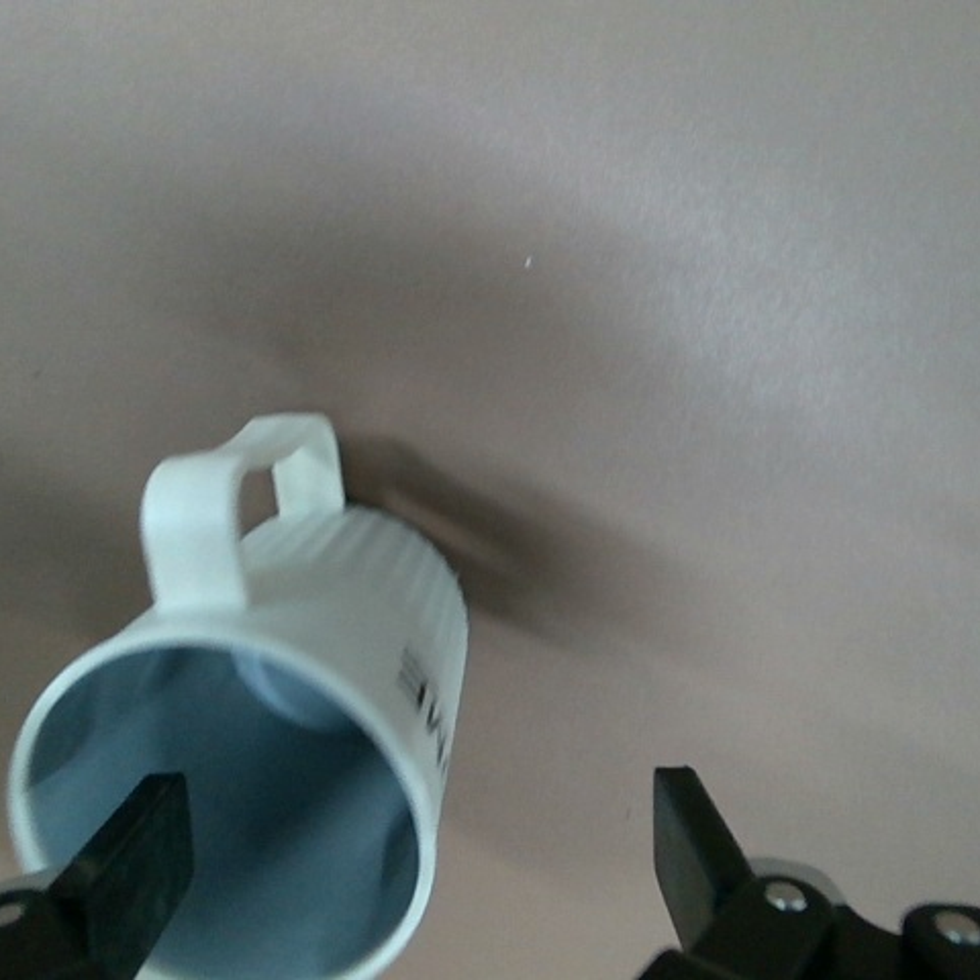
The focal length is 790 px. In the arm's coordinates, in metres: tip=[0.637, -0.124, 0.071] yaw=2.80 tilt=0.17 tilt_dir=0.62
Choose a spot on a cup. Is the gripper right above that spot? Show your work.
Cup: pixel (337, 584)
Where the gripper would land: (424, 780)
Offset right in the picture ≈ -0.020 m
Offset up in the picture ≈ 0.038 m
Picture right, in the arm's axes = (cos(yaw), sin(yaw)) = (cos(2.80), sin(2.80)) = (-0.942, 0.335)
Picture up, in the arm's axes = (-sin(yaw), cos(yaw)) = (-0.335, -0.942)
Move = offset right * picture right + offset up * picture up = -0.020 * (-0.942, 0.335) + 0.038 * (-0.335, -0.942) = (0.006, -0.042) m
Goal = tip + move = (0.637, -0.124) + (0.006, -0.042) = (0.643, -0.166) m
Distance to move = sqrt(0.006^2 + (-0.042)^2) = 0.042 m
Lined up (within 0.02 m)? 0.042 >= 0.02, so no
